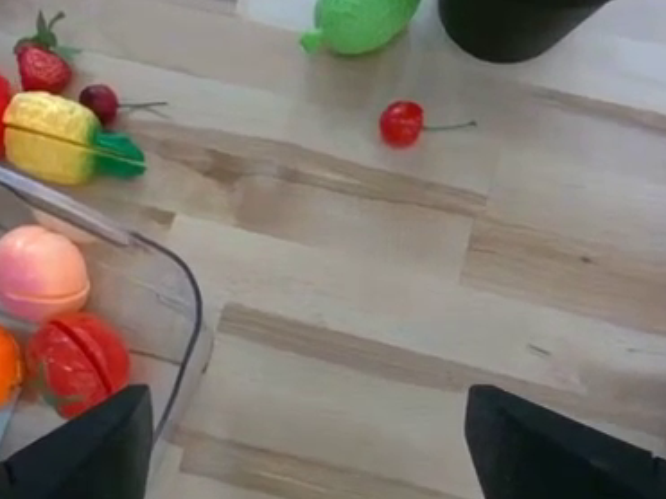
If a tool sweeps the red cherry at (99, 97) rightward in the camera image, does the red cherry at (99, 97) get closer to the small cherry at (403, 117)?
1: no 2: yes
2
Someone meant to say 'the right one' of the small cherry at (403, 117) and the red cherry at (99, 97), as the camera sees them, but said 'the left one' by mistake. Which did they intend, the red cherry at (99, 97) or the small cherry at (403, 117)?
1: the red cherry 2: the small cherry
2
